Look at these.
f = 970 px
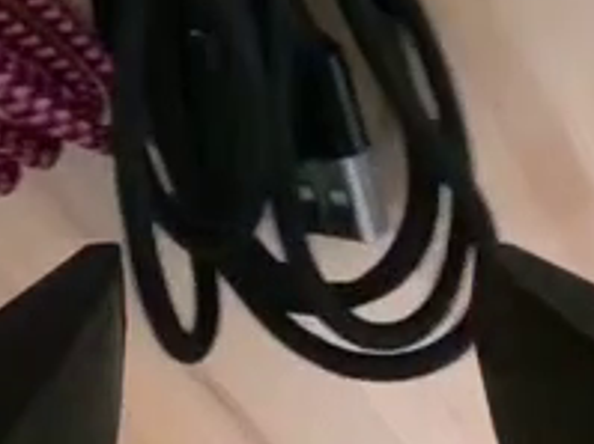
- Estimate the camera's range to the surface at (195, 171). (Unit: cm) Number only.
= 12.4
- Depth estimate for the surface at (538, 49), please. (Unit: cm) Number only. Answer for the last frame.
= 14.2
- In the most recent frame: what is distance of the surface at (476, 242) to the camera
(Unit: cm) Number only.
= 14.0
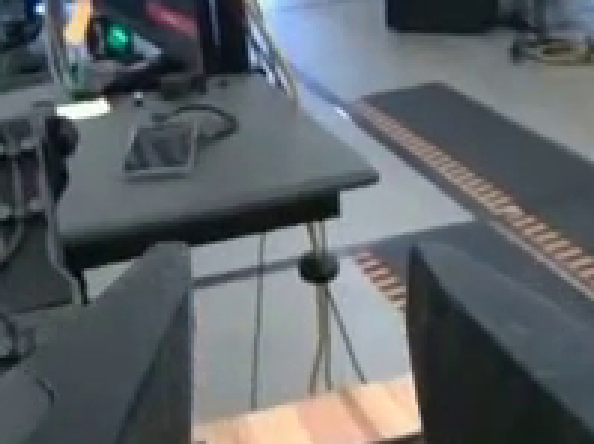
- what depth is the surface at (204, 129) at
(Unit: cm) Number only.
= 126.6
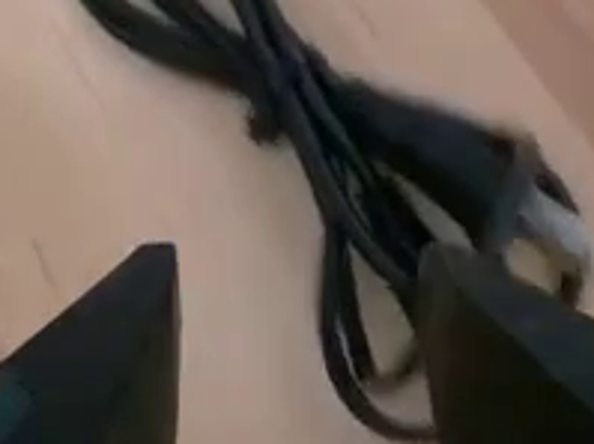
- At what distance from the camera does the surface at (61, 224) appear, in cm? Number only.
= 18.8
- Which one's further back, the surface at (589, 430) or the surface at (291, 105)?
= surface at (291, 105)
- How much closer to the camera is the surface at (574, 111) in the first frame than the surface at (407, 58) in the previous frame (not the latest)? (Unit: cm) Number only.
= 508.0
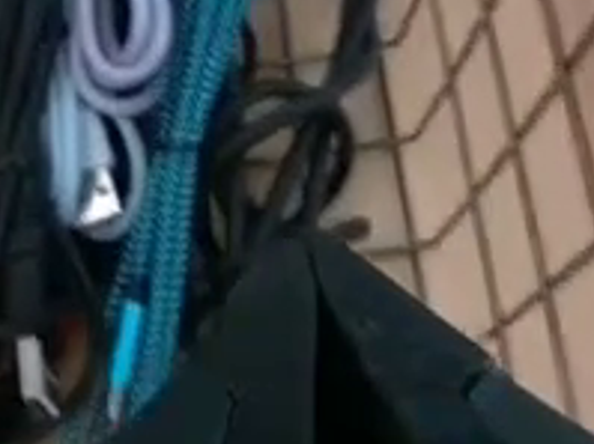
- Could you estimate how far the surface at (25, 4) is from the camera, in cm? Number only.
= 22.3
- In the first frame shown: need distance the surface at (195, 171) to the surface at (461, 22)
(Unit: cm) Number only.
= 4.5
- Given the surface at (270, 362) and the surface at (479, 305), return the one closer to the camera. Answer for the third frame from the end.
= surface at (479, 305)
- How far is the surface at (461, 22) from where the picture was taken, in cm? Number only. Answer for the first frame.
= 13.8
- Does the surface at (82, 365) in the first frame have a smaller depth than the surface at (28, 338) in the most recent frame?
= yes
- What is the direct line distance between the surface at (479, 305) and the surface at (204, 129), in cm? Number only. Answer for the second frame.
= 118.9
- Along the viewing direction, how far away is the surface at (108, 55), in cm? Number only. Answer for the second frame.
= 158.0
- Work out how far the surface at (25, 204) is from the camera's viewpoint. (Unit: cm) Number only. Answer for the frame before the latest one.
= 19.0
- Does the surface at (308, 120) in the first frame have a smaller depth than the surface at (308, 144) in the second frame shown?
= yes
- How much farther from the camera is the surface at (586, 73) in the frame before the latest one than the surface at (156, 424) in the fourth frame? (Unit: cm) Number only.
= 10.3
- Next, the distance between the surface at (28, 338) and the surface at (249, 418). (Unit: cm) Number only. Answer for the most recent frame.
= 14.7
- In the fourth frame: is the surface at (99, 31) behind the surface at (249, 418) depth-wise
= yes
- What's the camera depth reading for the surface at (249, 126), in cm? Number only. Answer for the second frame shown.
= 128.3
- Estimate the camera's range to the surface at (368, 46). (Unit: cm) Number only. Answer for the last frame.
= 24.4
